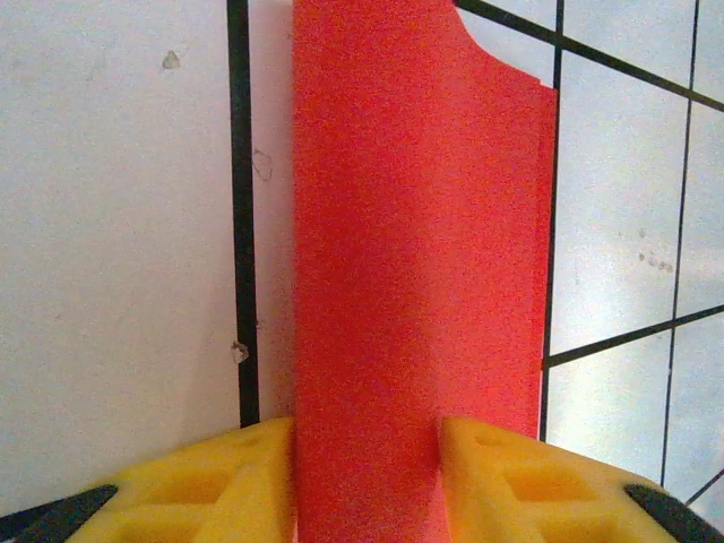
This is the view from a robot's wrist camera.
[INFO] nearer item, point (558, 243) vs point (333, 433): point (333, 433)
[INFO] nearer item, point (299, 49) vs point (583, 190): point (299, 49)
[INFO] nearer item, point (665, 468) vs point (415, 182): point (415, 182)
[INFO] point (308, 132) depth (from camera) (mm): 76
[INFO] point (665, 468) to point (415, 182) straight line (mm): 214
[INFO] point (558, 243)–point (299, 49) distance (mm): 104
